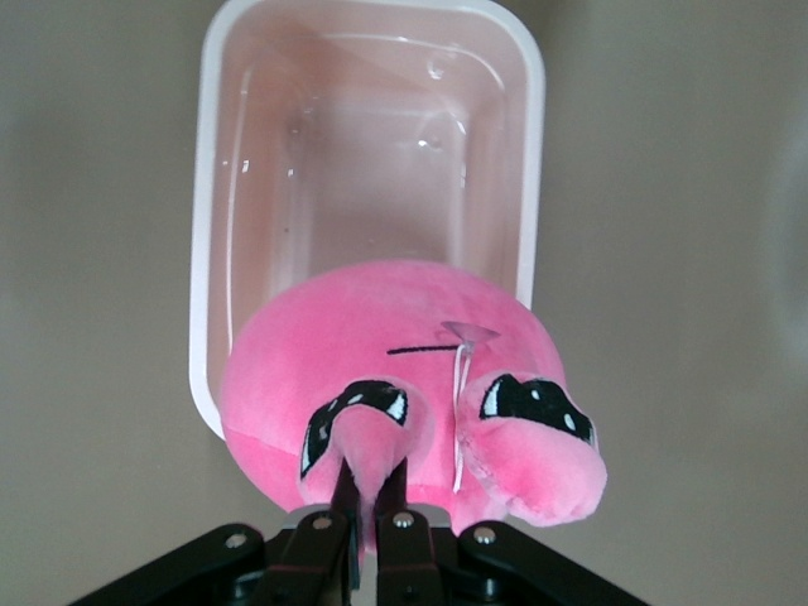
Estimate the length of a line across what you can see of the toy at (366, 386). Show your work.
Actual span: about 15.1 cm
Endpoints: (226, 369), (583, 414)
Span in the image = sqrt((583 - 226)^2 + (414 - 369)^2) = 360 px
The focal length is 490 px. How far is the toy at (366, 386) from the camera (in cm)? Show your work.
Depth = focal length * actual span / span in the image = 490 * 15.1 / 360 = 20.6 cm
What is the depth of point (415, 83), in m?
0.46
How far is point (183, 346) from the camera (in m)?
0.47
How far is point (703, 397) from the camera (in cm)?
50.4
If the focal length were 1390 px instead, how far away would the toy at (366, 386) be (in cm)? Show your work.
Depth = focal length * actual span / span in the image = 1390 * 15.1 / 360 = 58.3 cm
